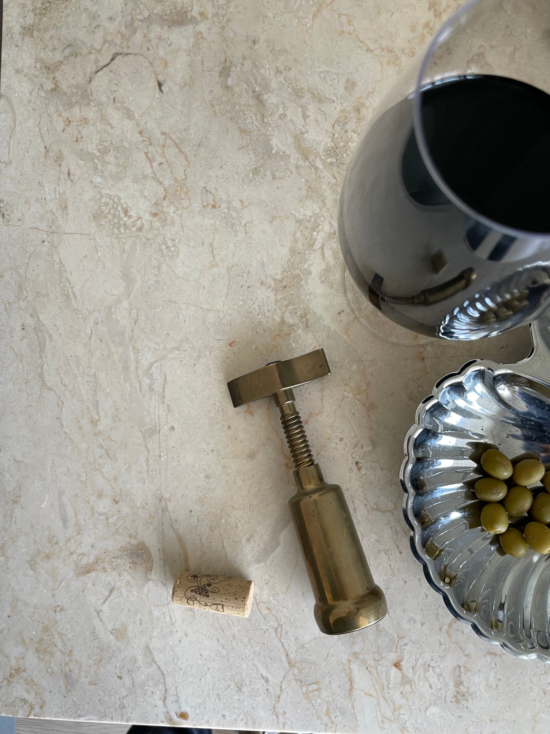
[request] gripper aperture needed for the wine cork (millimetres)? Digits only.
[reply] 20
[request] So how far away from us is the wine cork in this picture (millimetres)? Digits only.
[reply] 398
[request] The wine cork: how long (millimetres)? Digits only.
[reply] 45
